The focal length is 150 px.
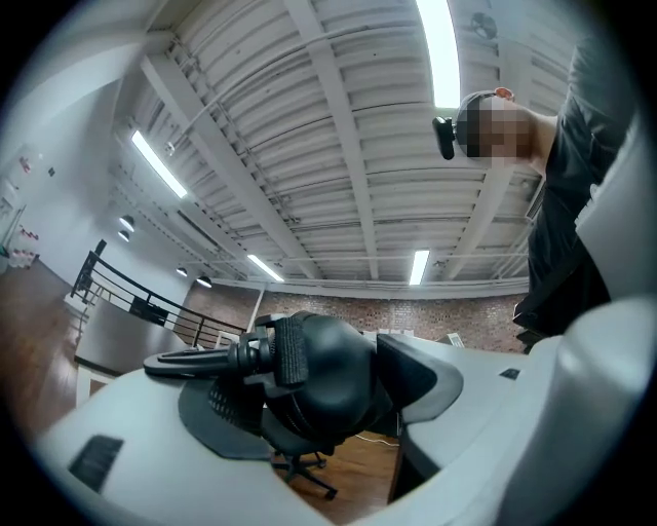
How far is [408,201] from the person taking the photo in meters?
2.015

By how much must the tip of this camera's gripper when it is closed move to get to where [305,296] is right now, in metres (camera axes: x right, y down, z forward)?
(-0.628, 1.107, 4.466)

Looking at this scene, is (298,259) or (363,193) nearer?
(363,193)

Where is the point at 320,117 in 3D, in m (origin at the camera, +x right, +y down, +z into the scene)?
(-0.053, -1.514, 1.316)

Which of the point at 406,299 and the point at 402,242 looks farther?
the point at 406,299

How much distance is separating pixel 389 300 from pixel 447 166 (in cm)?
318.2

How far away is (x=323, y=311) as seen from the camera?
412.8 cm

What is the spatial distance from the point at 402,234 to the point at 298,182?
1985 mm

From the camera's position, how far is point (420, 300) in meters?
3.442

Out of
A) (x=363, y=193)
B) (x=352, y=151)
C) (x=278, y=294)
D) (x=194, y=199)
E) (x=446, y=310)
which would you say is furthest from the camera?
(x=278, y=294)

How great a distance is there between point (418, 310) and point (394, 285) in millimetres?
893

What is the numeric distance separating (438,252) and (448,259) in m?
0.407

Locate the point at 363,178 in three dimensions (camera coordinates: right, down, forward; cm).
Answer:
(42.5, -89.3, 157.9)

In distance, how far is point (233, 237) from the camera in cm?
378.7

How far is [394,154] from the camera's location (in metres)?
1.511

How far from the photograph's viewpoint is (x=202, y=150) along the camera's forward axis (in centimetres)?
137.9

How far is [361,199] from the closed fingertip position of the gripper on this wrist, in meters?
1.943

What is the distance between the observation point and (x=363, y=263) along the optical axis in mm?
3672

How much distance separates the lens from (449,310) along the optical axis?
304.8cm

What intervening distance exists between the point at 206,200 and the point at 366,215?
10.628 ft

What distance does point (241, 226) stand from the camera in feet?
10.780

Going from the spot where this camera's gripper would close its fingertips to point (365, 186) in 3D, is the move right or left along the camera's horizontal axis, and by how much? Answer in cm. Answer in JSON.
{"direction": "right", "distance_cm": 45.8}

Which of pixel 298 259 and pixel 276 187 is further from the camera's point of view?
pixel 298 259

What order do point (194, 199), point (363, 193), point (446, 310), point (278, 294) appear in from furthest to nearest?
1. point (278, 294)
2. point (446, 310)
3. point (194, 199)
4. point (363, 193)

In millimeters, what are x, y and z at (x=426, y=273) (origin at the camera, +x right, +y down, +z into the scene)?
(2551, 395, 3489)

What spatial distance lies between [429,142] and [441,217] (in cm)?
122.6

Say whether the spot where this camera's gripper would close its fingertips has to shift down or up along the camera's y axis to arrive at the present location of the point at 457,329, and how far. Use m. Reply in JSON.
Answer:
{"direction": "down", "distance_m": 1.605}
